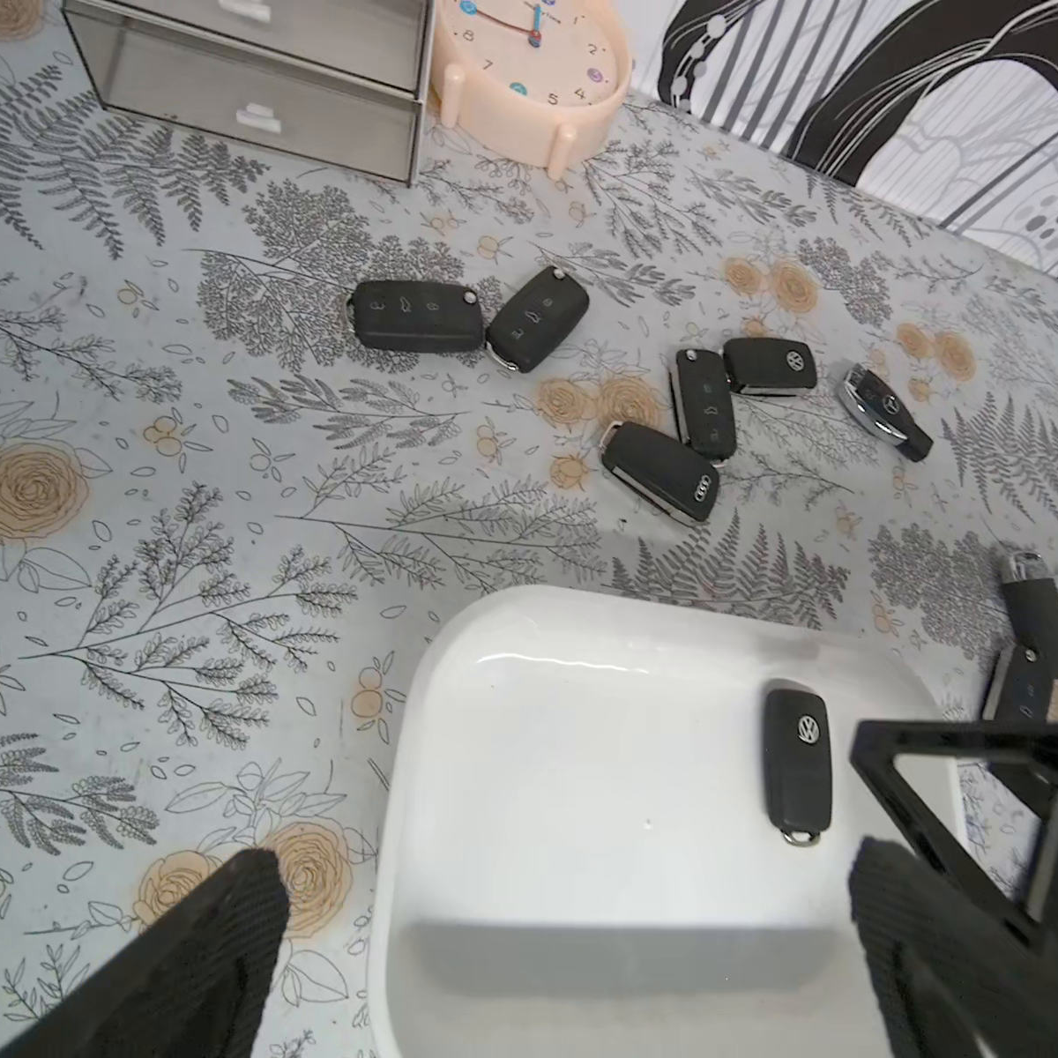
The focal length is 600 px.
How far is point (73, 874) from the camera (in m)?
0.214
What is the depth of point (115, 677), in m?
0.234
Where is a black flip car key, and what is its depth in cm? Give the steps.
Pixel: (697, 368)
Edge pixels: (693, 349), (713, 462)
Size in pixels = sqrt((713 - 693)**2 + (462 - 349)**2) = 115 px
Physical size ~ 6.6 cm
Distance = focal length * physical size / size in pixels = 600 * 6.6 / 115 = 34.4 cm
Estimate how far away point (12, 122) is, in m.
0.281
